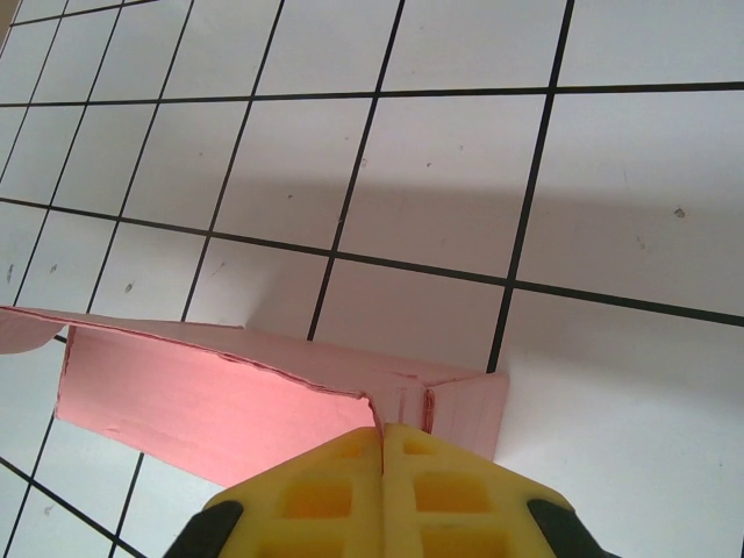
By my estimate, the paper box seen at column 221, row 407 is 14.4 centimeters from the camera.
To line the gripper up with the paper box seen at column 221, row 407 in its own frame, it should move 4.9 centimeters to the left and 2.7 centimeters down.
